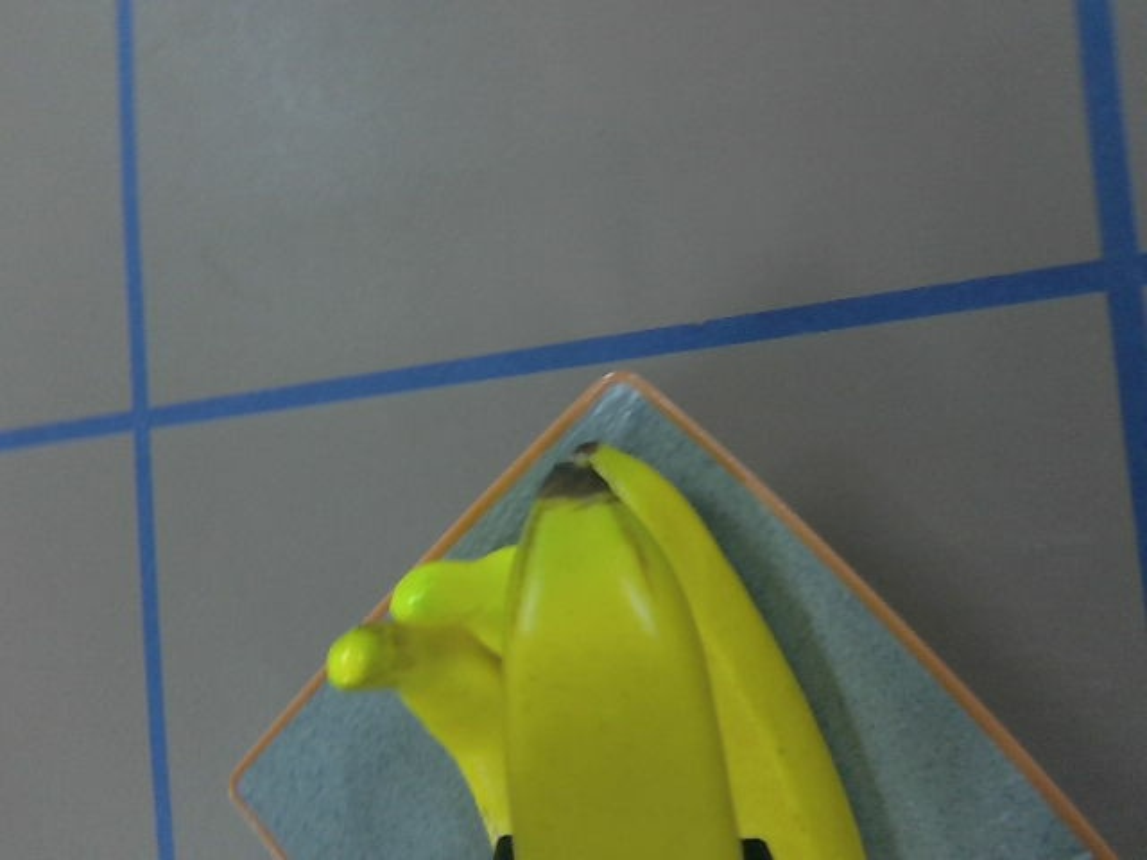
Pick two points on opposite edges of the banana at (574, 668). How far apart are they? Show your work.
Real span ≈ 3.3 cm
Opposite edges: (504, 675), (702, 656)
Span in the image = √((702 − 504)² + (675 − 656)²) = 199 px
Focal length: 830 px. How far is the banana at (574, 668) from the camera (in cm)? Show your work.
Distance from the camera = focal length × real span ÷ span in the image = 830 × 3.3 ÷ 199 = 13.8 cm
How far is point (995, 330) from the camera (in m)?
0.272
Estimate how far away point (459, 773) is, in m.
0.277
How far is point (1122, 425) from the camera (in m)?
0.259
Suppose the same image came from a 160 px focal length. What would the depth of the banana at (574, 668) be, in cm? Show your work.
Distance from the camera = focal length × real span ÷ span in the image = 160 × 3.3 ÷ 199 = 2.7 cm
